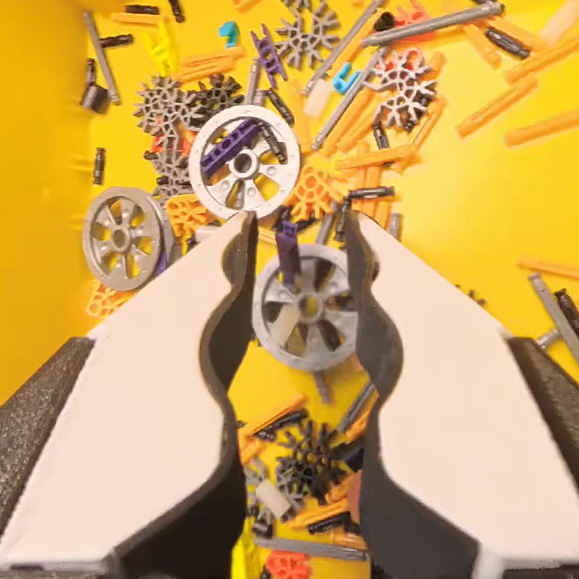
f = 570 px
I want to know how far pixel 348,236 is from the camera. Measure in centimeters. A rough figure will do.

Relative to the camera, pixel 348,236 sits at a depth of 13 centimeters.

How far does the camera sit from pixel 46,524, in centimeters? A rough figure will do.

In this image, the depth of pixel 46,524 is roughly 7 centimeters.

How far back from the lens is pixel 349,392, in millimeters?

The distance from the camera to pixel 349,392 is 180 millimeters.

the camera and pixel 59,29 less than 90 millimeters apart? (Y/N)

N

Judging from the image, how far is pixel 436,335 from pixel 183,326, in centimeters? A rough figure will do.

The actual distance between pixel 436,335 and pixel 183,326 is close to 4 centimeters.

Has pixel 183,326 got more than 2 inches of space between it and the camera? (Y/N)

Y

